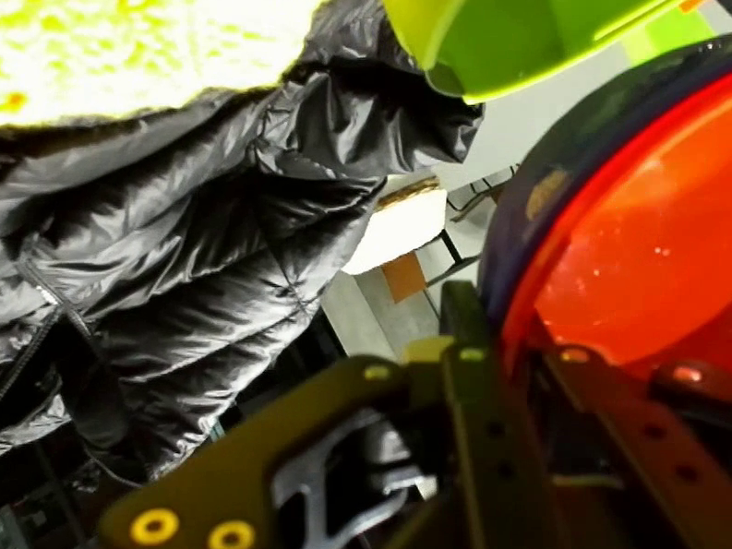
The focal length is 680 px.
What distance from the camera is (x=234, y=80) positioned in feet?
0.723

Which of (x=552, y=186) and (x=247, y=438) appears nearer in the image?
(x=247, y=438)

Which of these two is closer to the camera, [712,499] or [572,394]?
[712,499]

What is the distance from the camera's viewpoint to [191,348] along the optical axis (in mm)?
409

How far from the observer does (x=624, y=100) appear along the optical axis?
0.433ft

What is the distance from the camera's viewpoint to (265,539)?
85mm

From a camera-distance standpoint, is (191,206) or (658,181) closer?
(658,181)

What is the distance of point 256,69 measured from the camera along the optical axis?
0.723 feet

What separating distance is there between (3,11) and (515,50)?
6.61 inches

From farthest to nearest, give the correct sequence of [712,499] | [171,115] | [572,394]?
[171,115], [572,394], [712,499]

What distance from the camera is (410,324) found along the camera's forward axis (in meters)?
4.702

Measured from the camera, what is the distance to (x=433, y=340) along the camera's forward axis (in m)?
0.143

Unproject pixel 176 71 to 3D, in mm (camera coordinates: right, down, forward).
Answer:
(-55, -60, 197)

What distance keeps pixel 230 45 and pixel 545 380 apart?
0.449ft

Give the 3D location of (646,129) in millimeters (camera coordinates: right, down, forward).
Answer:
(50, -26, 121)

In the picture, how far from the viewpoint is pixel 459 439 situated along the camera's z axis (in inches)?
3.79

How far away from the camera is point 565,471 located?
117mm

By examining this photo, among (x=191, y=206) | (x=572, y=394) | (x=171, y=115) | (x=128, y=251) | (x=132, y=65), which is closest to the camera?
(x=572, y=394)

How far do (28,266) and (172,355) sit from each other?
122 mm

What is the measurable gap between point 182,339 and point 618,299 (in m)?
0.275

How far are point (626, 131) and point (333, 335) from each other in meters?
4.724

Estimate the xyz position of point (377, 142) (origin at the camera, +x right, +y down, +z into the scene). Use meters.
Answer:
(0.006, -0.070, 0.356)

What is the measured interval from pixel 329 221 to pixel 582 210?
11.56 inches
